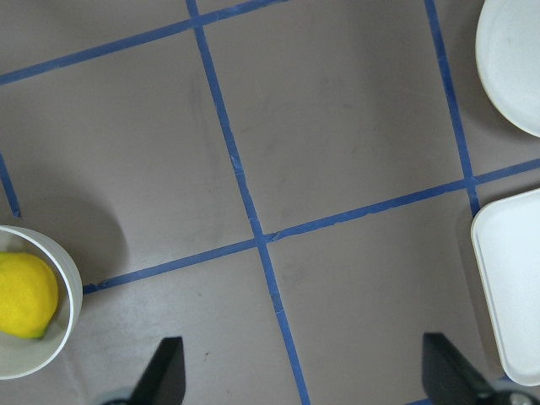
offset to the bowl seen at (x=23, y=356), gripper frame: 10.5 inches left, 4.8 inches down, 8.7 inches forward
